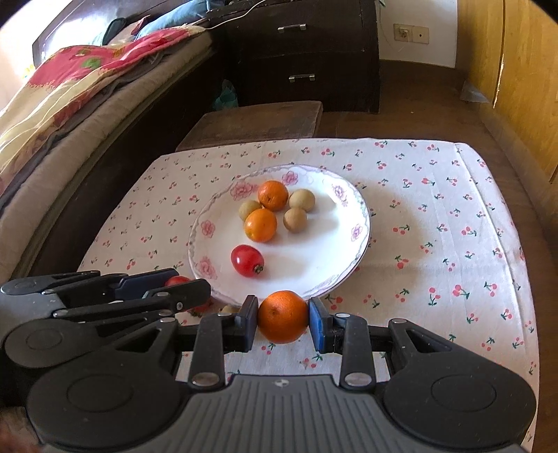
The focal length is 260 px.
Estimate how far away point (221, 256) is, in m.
0.272
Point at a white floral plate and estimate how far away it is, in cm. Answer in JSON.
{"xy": [309, 263], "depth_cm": 25.1}
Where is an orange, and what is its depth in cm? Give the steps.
Pixel: (283, 312)
Edges: (281, 290), (284, 343)
Size in pixels = √((284 - 281)² + (343 - 290)²) = 53 px
Actual size ≈ 2.8 cm
Depth = focal length × actual size / size in pixels = 260 × 2.8 / 53 = 13.7 cm
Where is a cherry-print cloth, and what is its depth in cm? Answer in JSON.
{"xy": [442, 263], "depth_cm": 22.0}
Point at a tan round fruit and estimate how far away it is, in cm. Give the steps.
Pixel: (295, 221)
Edges: (295, 207), (295, 232)
Size in pixels = 232 - 207 = 25 px
Actual size ≈ 2.5 cm
Depth = focal length × actual size / size in pixels = 260 × 2.5 / 25 = 26.0 cm
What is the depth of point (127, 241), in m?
0.328
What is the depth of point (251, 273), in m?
0.243
